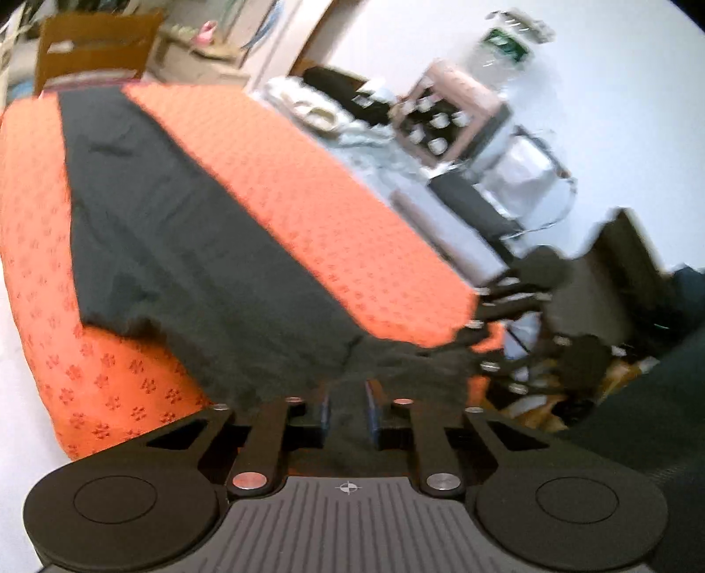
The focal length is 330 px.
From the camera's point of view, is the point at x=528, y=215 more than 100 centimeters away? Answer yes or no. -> no
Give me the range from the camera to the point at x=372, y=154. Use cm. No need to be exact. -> 76 centimeters
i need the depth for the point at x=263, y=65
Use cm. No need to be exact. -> 225 centimeters
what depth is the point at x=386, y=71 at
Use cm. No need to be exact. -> 111 centimeters
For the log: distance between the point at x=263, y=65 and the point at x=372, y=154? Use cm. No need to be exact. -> 242 centimeters
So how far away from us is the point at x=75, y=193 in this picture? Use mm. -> 219 millimeters
